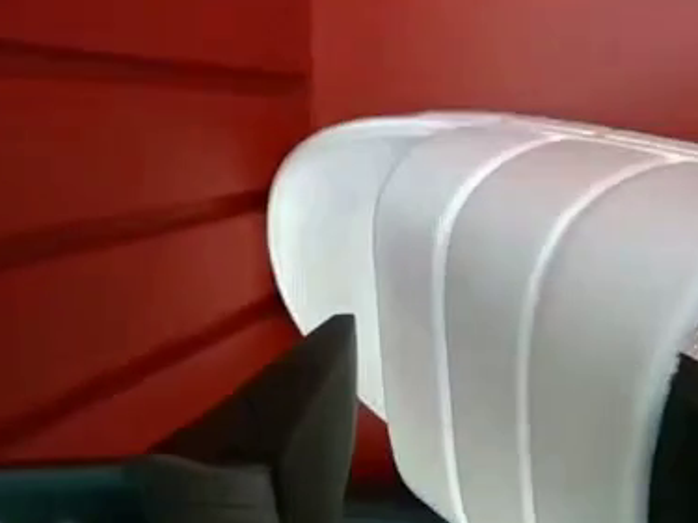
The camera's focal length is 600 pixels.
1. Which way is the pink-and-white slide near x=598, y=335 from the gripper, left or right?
Right.
